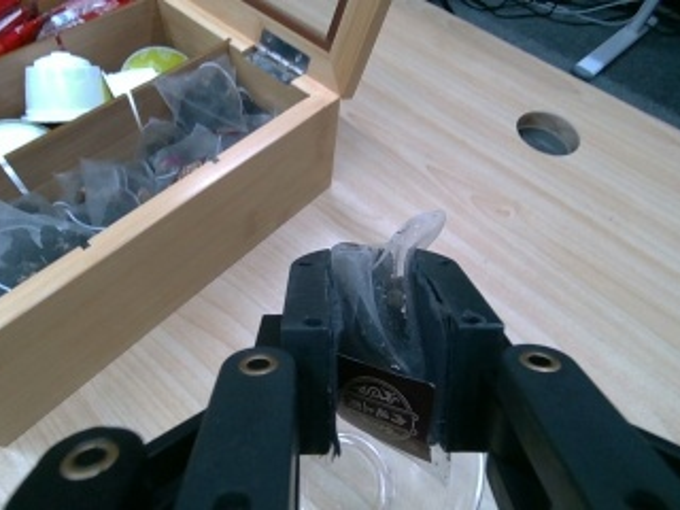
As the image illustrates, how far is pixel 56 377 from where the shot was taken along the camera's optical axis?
20.8 centimetres

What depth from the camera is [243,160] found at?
0.221 m

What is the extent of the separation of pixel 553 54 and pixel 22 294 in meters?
1.749

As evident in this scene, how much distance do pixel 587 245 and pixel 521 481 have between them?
0.910 feet

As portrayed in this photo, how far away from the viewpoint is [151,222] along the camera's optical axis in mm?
197

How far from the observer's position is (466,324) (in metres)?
0.077

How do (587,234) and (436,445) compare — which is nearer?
(436,445)

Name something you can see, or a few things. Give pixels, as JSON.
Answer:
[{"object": "clear glass", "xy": [392, 479]}, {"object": "mesh tea bag", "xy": [381, 281]}]

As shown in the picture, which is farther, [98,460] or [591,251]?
[591,251]

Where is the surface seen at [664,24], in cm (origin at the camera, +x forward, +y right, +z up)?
(168.1, 117.0, 83.4)

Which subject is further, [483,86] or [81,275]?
[483,86]

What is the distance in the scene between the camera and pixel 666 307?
0.943ft

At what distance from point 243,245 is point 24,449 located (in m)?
0.145

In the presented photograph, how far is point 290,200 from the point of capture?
0.281 meters

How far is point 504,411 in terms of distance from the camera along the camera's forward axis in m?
0.072

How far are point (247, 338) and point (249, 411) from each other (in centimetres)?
19.5

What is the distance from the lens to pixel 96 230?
0.211 meters

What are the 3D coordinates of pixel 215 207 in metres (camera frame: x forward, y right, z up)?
(0.225, -0.061, 0.023)
